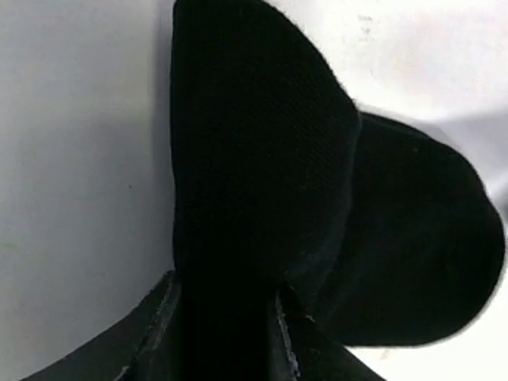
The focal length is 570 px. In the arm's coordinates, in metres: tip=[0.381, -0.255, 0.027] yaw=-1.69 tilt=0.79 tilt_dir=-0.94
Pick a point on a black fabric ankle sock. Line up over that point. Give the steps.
Black fabric ankle sock: pixel (367, 218)
Going straight down, the gripper lands at: (229, 286)
Gap right in the picture ≈ 0.054 m
Gap up in the picture ≈ 0.006 m
Picture right, in the arm's axes = (cos(yaw), sin(yaw)) = (cos(-1.69), sin(-1.69)) = (-0.119, -0.993)
Picture up, in the arm's axes = (-sin(yaw), cos(yaw)) = (0.993, -0.119)
Move = gap right × picture right + gap up × picture up = 0.054 × (-0.119, -0.993) + 0.006 × (0.993, -0.119) = (0.000, -0.054) m
New position = tip + move = (0.381, -0.255) + (0.000, -0.054) = (0.381, -0.309) m
Length of the move = √(0.000² + (-0.054)²) = 0.054 m
Lined up before moving (within 0.02 m)? 0.054 ≥ 0.02, so no
